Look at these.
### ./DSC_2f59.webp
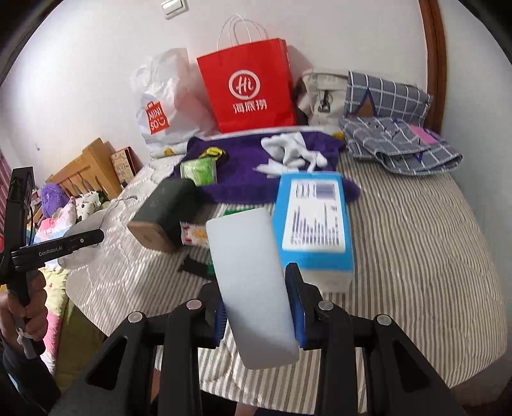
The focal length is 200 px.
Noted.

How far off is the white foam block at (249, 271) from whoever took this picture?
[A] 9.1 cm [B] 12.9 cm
A
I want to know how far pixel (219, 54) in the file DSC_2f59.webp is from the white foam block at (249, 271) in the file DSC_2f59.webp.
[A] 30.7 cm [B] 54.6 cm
B
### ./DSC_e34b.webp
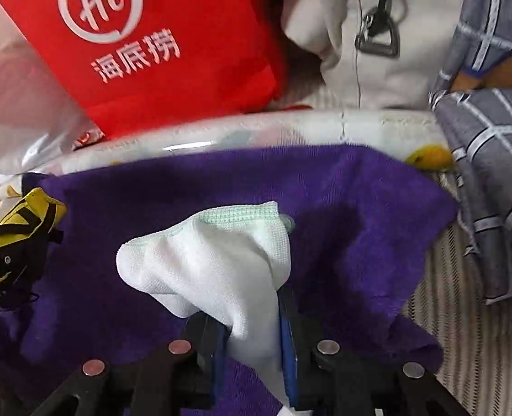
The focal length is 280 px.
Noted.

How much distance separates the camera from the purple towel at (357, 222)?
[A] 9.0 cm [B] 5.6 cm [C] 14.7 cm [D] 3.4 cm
C
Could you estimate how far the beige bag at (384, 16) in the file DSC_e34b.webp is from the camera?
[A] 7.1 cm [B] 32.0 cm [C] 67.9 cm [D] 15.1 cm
D
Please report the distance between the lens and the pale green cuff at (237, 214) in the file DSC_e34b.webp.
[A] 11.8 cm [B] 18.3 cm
A
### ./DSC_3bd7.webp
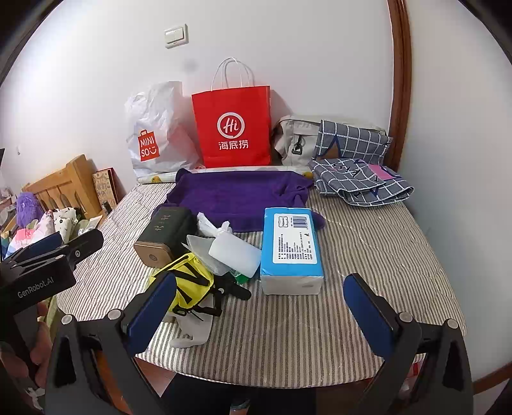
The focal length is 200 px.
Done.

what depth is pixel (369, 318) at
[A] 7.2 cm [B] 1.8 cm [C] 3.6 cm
A
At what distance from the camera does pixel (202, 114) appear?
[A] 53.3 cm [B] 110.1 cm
A
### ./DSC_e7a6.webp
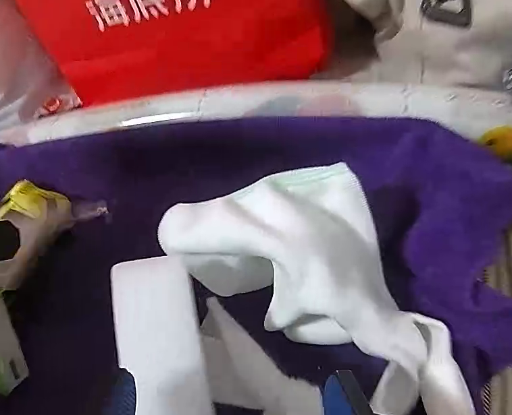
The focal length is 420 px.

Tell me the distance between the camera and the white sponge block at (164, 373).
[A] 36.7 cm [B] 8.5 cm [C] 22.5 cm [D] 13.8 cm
D
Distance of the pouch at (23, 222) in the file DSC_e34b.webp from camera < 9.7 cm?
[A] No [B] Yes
A
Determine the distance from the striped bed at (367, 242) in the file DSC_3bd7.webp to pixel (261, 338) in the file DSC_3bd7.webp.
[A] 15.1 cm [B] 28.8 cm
B
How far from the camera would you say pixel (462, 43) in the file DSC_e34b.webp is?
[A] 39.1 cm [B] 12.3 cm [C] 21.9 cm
B
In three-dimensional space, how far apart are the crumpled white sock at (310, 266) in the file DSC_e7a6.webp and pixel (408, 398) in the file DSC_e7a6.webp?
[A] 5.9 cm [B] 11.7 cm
A
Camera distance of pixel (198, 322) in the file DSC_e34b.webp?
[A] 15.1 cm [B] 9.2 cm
B
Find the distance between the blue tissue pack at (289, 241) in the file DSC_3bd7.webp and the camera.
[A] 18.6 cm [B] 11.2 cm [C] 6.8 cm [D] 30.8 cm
D
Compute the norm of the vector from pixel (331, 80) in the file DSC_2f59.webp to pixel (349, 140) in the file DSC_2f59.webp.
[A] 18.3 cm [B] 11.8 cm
A
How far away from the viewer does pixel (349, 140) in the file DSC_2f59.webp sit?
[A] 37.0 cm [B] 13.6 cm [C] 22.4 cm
A
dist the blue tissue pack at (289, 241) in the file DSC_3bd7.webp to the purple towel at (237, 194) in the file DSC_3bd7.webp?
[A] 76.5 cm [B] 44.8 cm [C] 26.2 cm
C
